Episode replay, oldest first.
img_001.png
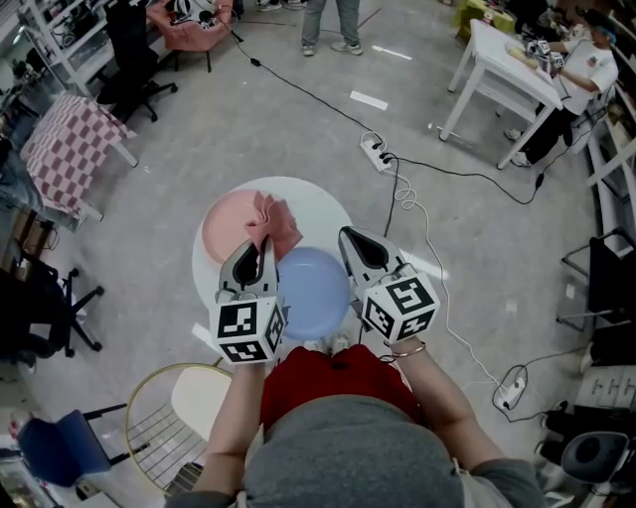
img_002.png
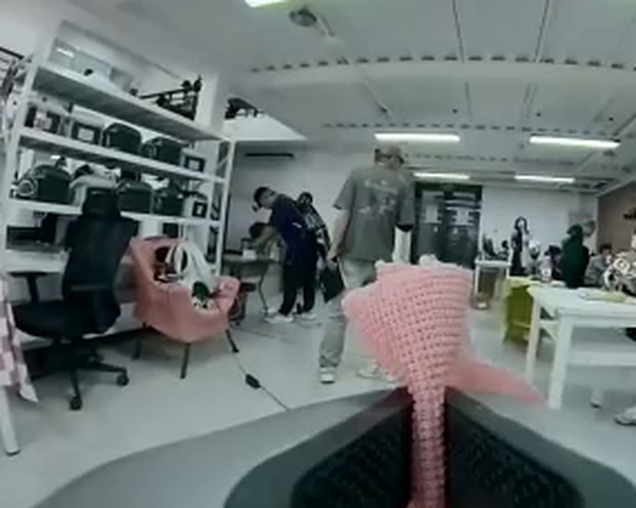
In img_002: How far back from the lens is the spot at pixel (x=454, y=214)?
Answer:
5.15 m
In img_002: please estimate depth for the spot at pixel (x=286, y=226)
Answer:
3.68 m
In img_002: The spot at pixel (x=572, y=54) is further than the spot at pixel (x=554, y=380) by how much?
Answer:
0.95 m
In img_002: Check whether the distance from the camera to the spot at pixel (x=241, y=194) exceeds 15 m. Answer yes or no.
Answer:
no
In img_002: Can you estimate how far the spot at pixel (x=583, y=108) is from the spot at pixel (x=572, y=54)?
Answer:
1.22 m
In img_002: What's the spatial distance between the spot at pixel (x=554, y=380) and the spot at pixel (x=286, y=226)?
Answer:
2.94 m
